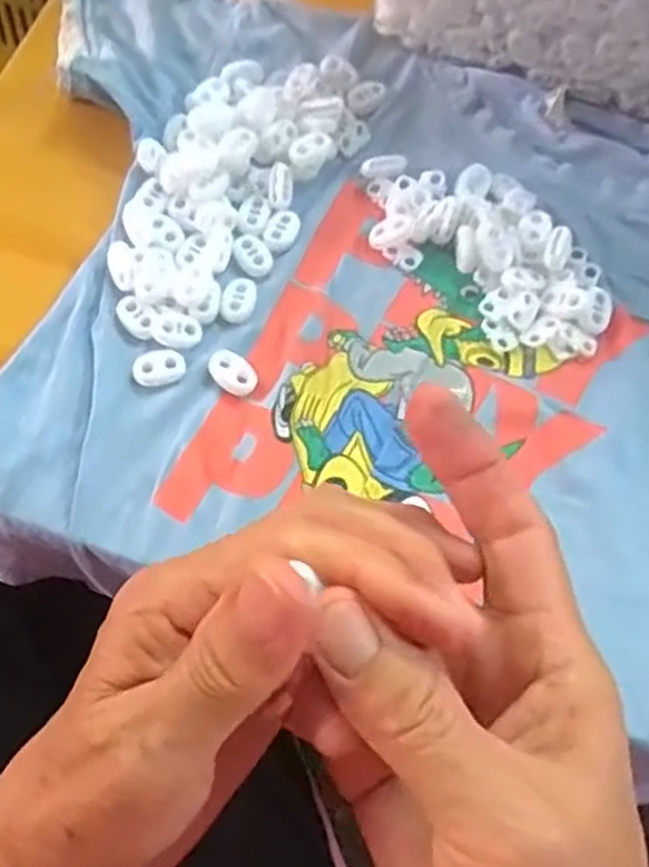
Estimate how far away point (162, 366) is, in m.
0.351
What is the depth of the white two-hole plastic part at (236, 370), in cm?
35.4
